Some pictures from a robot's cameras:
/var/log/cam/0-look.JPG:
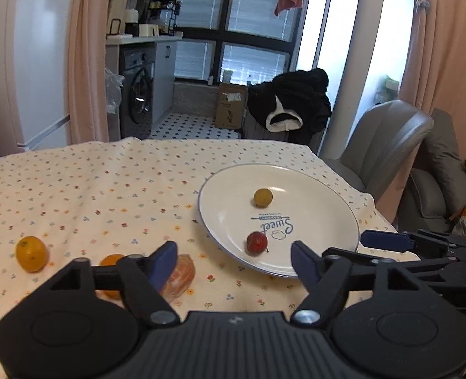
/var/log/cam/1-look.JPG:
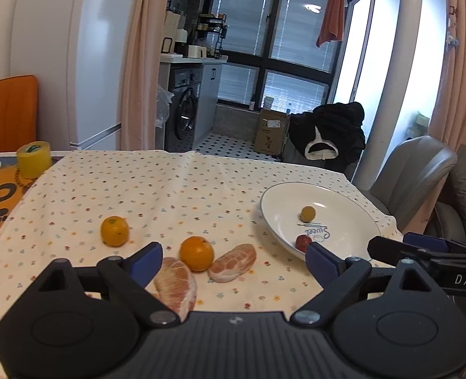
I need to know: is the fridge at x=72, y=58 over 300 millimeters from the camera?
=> Yes
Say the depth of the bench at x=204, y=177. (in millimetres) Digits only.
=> 487
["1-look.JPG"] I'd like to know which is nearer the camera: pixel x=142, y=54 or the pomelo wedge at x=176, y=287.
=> pomelo wedge at x=176, y=287
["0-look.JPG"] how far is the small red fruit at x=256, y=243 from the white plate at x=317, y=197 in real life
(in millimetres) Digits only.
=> 146
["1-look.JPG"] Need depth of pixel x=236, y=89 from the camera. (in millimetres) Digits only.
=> 2782
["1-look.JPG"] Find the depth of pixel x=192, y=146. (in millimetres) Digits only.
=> 2419
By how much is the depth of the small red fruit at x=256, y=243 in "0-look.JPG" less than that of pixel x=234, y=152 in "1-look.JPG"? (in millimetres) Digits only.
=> 2293
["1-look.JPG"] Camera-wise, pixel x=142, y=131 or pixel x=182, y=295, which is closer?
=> pixel x=182, y=295
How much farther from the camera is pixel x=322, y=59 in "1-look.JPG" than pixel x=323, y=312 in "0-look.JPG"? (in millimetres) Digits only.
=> 2310
